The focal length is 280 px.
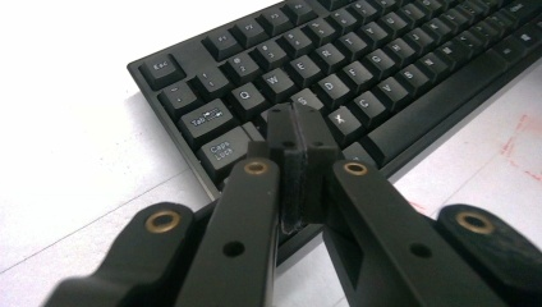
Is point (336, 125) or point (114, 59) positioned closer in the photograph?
point (336, 125)

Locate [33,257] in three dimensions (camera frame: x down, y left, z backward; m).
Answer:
(0.044, 0.100, -0.117)

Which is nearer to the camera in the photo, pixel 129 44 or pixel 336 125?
pixel 336 125

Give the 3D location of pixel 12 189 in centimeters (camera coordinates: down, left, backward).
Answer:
(1.7, 12.1, -12.8)

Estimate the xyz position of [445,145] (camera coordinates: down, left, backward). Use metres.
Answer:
(-0.005, -0.103, -0.164)

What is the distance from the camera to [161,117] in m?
0.135

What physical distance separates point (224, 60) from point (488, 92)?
0.159 meters

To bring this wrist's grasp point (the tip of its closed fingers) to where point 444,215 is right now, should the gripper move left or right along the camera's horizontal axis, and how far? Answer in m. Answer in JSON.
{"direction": "right", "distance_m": 0.033}

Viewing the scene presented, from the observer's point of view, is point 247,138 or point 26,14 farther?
point 26,14

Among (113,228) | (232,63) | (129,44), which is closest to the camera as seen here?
(113,228)

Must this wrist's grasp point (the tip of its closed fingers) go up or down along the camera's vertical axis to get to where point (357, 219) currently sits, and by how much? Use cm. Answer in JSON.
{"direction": "down", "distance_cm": 1.9}

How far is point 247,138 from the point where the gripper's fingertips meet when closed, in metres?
0.028

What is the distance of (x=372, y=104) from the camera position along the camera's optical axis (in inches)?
5.79

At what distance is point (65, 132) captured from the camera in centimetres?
14.5

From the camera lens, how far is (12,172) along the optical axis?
13.2cm

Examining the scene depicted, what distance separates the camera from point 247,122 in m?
0.139

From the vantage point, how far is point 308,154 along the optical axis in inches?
3.07

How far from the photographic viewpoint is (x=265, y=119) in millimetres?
136

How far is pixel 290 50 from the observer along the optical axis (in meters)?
0.160

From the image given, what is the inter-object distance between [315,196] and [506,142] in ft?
0.518

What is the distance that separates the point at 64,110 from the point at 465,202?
222 millimetres

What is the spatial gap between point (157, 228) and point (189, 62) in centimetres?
11.5

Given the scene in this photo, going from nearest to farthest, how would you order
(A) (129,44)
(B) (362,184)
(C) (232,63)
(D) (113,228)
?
1. (B) (362,184)
2. (D) (113,228)
3. (C) (232,63)
4. (A) (129,44)

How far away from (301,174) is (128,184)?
97 mm

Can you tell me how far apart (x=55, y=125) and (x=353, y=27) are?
0.180m

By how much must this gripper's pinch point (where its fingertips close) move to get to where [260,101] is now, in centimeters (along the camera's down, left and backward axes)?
(-2.1, 1.0, -3.2)

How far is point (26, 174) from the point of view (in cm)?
13.2
